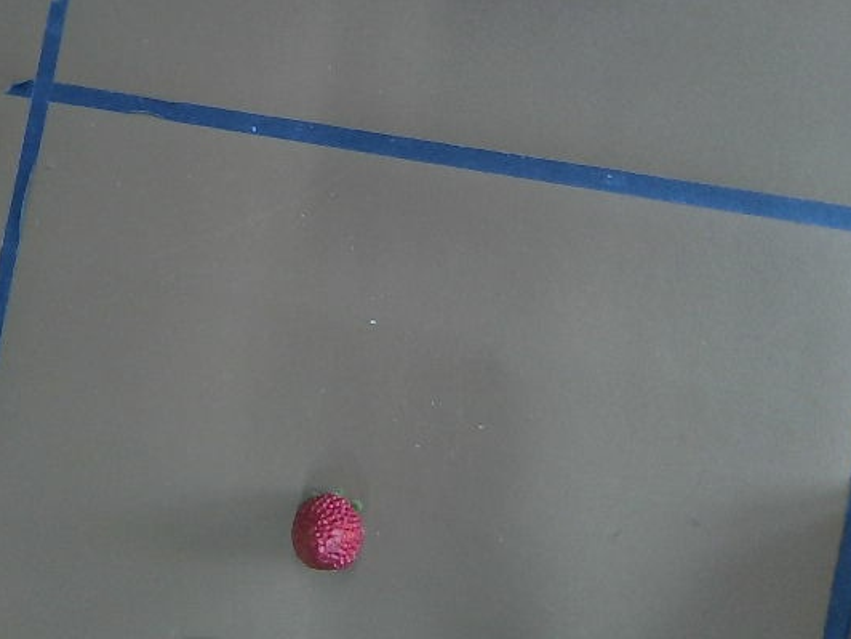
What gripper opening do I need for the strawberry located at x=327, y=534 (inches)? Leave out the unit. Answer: 1.2
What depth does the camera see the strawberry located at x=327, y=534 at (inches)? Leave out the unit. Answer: 12.2
